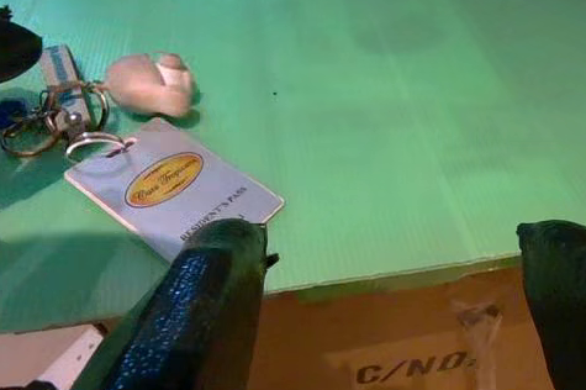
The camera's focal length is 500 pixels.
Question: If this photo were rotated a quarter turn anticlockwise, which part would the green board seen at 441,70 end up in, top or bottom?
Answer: Top

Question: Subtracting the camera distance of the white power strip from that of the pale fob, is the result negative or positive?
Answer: Negative

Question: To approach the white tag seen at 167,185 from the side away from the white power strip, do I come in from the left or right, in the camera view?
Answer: Right

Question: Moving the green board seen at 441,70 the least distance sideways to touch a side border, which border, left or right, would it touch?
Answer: Right

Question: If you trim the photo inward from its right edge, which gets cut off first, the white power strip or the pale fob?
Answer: The pale fob

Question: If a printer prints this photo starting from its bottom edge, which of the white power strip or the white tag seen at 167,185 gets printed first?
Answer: The white power strip

